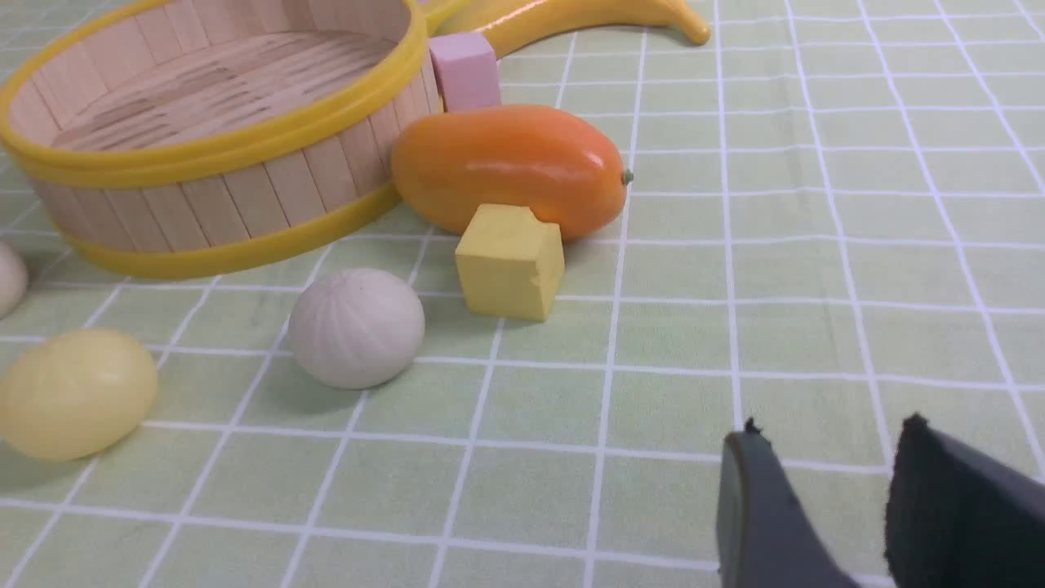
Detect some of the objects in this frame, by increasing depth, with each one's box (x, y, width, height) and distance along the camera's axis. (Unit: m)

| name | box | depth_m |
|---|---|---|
| yellow potato | [0, 329, 158, 132] | 0.260 |
| white round object | [287, 269, 138, 121] | 0.271 |
| yellow cube block | [456, 204, 109, 118] | 0.287 |
| orange papaya | [389, 104, 244, 138] | 0.306 |
| white round object | [0, 241, 28, 77] | 0.351 |
| round wooden basket | [0, 0, 465, 278] | 0.389 |
| pink block | [429, 32, 72, 80] | 0.415 |

